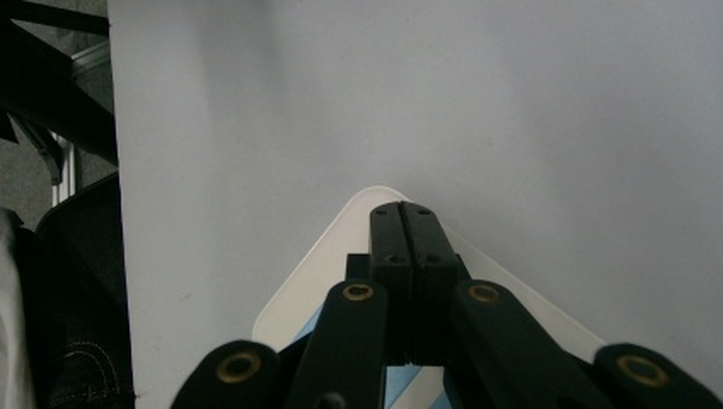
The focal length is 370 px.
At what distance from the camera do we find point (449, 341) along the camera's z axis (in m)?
0.070

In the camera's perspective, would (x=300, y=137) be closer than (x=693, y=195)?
No

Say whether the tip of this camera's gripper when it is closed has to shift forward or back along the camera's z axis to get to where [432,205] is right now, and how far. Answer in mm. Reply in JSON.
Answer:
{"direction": "forward", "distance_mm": 31}

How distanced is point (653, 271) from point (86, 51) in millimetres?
1545

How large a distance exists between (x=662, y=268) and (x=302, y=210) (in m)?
0.129

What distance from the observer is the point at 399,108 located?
15.7cm

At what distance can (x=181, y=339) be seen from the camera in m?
0.158

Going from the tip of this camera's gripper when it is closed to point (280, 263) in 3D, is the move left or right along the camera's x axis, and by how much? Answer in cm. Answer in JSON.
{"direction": "left", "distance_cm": 4.2}

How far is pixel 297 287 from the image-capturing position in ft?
0.392

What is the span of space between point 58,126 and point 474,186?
0.452 meters

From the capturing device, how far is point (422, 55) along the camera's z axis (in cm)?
16.0

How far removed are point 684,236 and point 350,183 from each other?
0.116 m

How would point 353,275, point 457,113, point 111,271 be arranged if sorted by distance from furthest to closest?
point 111,271, point 457,113, point 353,275

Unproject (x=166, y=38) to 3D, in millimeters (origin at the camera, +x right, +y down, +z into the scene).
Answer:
(-108, -92, 204)

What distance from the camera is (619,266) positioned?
12.2cm

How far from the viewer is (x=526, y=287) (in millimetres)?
99

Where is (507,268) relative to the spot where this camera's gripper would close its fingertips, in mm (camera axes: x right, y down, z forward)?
(43, 16, 18)

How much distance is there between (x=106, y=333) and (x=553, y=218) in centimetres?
30.4

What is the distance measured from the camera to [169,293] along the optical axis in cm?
16.5

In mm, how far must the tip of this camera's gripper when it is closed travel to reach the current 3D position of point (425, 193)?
38

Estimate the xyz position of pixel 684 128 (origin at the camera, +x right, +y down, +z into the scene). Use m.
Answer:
(0.111, -0.026, 0.126)

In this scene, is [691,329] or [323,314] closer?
[323,314]

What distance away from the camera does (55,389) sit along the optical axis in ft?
0.798

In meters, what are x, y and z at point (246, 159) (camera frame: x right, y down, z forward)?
(-0.053, -0.021, 0.172)

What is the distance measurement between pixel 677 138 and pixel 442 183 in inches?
3.16

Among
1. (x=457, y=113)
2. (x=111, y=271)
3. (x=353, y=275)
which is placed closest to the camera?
(x=353, y=275)

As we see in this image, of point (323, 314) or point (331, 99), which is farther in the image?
point (331, 99)
